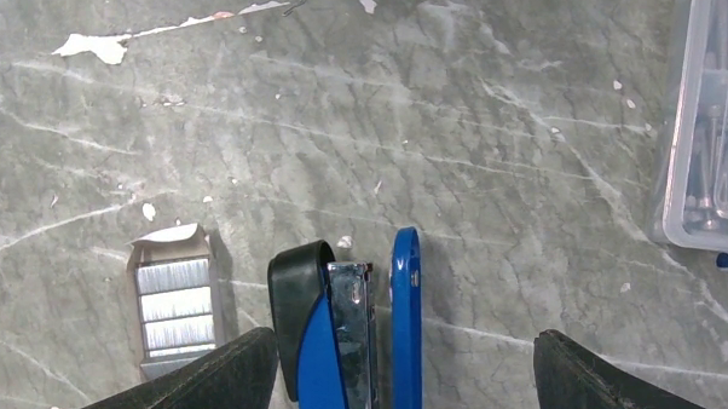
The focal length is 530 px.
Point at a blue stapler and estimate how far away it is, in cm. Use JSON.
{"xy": [359, 405], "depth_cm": 22.0}
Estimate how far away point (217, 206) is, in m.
0.247
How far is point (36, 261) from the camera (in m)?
0.249
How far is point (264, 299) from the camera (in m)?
0.246
